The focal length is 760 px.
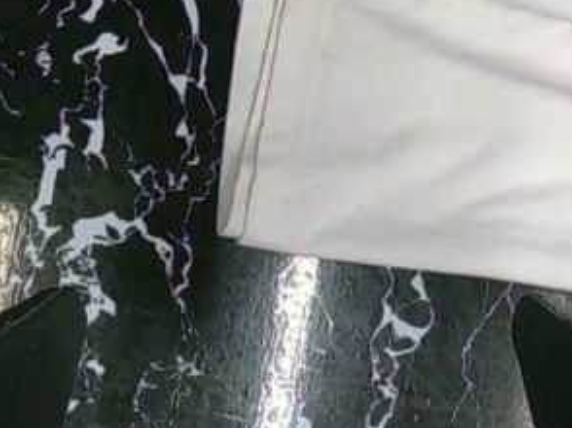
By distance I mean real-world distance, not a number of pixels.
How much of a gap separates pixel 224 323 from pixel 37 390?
0.681 feet

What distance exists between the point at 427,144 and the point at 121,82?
139 mm

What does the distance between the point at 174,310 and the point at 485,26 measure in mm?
193

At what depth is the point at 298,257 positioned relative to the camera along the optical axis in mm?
338

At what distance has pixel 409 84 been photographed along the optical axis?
345 mm

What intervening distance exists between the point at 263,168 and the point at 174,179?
3.9 centimetres

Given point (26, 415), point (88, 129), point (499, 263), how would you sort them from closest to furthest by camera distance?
point (26, 415) → point (88, 129) → point (499, 263)

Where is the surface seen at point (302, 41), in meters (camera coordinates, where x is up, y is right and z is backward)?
(0.076, 0.007, -0.334)

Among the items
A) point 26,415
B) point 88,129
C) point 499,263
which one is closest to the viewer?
point 26,415

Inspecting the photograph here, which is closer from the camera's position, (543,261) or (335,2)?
(335,2)

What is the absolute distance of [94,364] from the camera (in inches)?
12.61

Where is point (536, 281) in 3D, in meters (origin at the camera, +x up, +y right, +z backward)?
(-0.032, 0.119, -0.357)

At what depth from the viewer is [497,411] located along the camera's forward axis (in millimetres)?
354

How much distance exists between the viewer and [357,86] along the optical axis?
339 mm

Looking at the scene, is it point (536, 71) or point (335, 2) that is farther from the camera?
point (536, 71)

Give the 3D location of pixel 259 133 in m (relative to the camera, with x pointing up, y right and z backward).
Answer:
(0.035, -0.011, -0.331)

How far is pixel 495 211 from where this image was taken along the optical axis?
35.4 centimetres

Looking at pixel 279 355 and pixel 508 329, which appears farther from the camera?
pixel 508 329

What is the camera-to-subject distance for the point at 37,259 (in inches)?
12.45

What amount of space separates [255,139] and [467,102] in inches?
3.99

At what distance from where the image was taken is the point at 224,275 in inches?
13.03

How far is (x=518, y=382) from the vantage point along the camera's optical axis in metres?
0.357

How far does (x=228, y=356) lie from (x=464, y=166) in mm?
138
